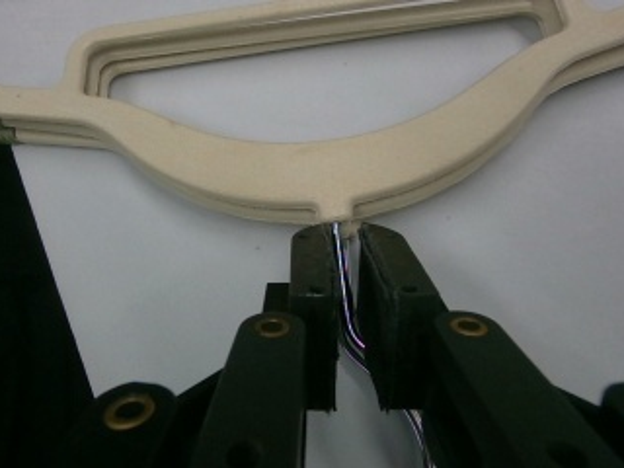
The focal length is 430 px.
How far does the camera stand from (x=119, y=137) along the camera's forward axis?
11.9 cm

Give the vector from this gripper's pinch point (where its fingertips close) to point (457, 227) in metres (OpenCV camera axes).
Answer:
(0.031, -0.008, 0.001)

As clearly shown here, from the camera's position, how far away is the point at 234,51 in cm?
14.0

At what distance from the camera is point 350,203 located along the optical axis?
9.3 centimetres

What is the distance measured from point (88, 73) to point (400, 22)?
0.337ft

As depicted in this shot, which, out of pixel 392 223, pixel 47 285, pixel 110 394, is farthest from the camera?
pixel 47 285

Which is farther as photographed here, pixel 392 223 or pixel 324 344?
pixel 392 223

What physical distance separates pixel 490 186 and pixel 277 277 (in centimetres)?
6.4

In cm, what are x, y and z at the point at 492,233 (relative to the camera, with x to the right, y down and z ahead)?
(4.8, 0.0, 11.3)

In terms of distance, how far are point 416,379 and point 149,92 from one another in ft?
0.399

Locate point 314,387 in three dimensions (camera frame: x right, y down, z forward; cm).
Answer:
(0.1, 2.7, 7.5)

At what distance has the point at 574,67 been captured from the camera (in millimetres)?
123

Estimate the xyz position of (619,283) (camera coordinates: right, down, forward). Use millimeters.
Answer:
(76, 12, 105)

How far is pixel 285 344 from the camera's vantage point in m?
0.063

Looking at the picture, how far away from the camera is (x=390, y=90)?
0.132 m

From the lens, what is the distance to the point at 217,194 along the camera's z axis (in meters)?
0.112

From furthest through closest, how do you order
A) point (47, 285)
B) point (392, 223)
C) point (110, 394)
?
point (47, 285)
point (392, 223)
point (110, 394)

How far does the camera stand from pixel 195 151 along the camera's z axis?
11.6cm

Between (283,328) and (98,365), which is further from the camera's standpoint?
(98,365)

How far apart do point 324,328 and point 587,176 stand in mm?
91

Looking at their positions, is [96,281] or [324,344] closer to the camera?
[324,344]

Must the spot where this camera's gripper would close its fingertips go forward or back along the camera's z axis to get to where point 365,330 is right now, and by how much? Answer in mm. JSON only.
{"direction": "back", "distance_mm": 26}

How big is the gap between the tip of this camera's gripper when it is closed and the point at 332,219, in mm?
22

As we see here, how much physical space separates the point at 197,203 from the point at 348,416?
0.226ft

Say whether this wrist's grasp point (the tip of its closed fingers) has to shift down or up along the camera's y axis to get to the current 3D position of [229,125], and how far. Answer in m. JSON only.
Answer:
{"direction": "up", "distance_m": 0.040}

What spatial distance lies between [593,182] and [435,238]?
4.6 cm

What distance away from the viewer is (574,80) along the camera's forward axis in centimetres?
12.5
